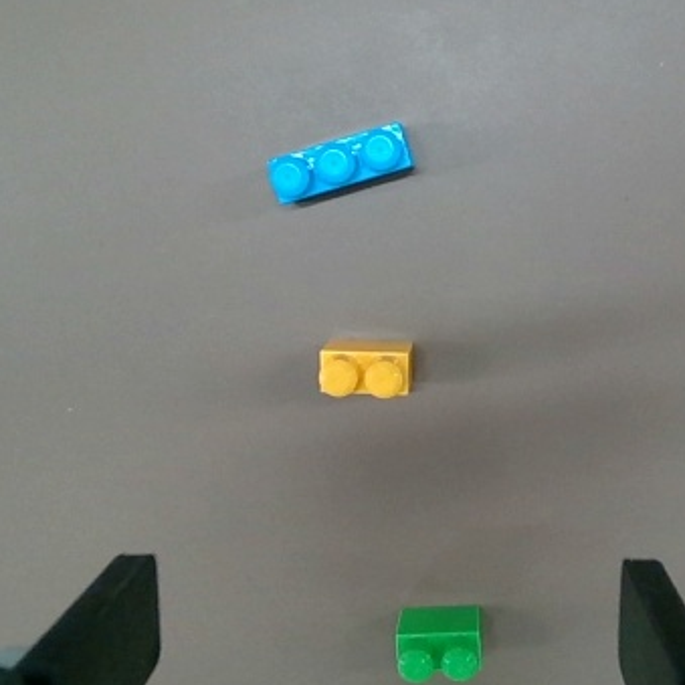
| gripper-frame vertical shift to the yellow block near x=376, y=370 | 1.3 inches down |
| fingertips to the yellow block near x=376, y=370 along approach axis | 14.8 inches |
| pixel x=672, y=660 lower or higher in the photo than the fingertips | lower |
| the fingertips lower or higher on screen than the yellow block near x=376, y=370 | lower |
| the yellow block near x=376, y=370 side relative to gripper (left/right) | left |
